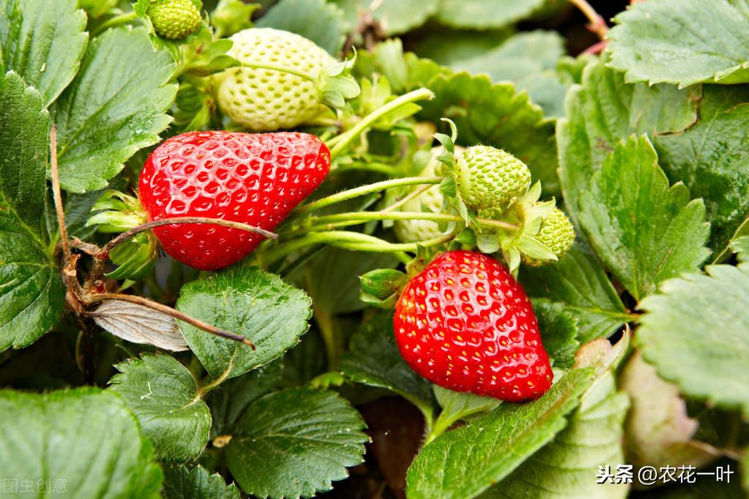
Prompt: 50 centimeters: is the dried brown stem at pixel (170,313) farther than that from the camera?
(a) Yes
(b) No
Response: b

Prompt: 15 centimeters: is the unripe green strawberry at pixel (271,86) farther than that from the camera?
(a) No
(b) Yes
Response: b

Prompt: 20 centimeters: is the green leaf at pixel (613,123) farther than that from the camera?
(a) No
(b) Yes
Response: b

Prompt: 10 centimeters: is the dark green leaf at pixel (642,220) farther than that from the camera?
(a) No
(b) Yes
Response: b

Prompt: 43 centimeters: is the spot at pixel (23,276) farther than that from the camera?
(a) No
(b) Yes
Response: a

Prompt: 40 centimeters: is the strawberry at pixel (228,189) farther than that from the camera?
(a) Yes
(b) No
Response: b

